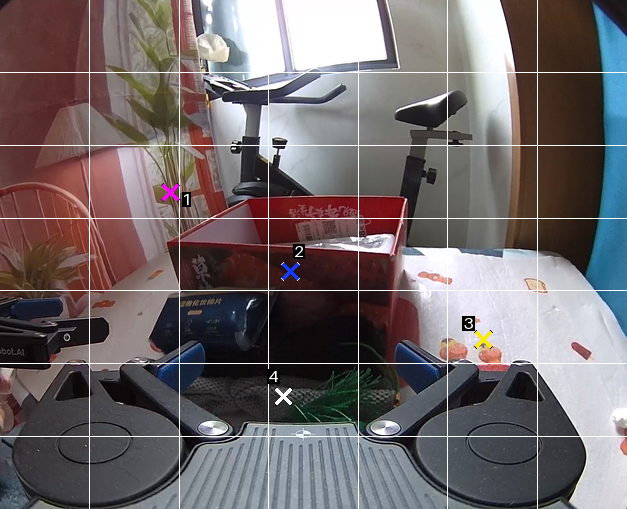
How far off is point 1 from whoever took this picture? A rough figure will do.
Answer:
75 cm
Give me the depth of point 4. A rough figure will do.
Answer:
24 cm
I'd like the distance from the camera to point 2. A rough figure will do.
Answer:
31 cm
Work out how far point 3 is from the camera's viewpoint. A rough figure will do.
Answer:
31 cm
